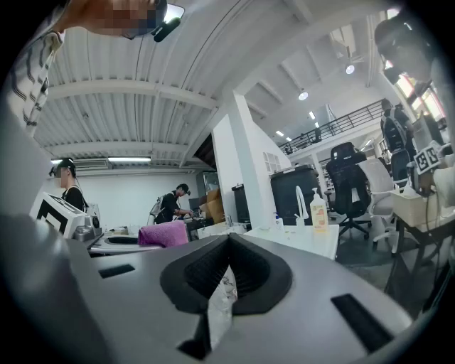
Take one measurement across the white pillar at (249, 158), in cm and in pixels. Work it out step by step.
True size ≈ 28.4 cm
Opposite edges: (239, 161), (262, 156)
Size in the image = √((262 − 239)² + (161 − 156)²) = 24 px
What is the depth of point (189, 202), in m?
3.983
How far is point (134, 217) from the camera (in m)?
2.845
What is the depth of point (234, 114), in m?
1.342
